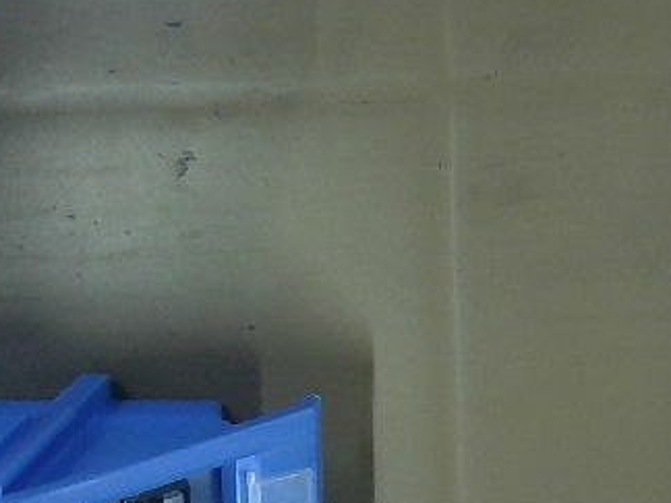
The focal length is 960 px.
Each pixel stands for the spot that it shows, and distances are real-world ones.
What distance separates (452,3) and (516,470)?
0.221m

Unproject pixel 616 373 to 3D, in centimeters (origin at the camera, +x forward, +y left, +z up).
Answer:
(43.9, -13.2, -5.8)

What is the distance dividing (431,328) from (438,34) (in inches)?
5.26

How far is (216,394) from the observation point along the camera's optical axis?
46.0cm

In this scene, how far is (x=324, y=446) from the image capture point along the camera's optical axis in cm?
46.1

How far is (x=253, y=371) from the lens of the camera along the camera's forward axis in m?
0.456

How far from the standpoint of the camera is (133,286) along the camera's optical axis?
1.487 feet

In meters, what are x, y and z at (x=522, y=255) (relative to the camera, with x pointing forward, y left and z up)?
(0.432, -0.086, -0.002)

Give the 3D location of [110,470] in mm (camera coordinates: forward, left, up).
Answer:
(354, 80, -79)

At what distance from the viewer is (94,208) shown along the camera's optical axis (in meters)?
0.448

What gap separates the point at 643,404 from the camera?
0.442m

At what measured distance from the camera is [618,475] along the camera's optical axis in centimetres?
45.1

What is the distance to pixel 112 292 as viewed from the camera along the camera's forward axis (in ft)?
1.493

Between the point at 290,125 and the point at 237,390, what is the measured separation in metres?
0.127

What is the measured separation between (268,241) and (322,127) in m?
0.058

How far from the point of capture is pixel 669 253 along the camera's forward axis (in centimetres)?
42.5

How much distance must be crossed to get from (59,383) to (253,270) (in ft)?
0.356

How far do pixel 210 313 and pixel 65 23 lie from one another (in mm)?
142
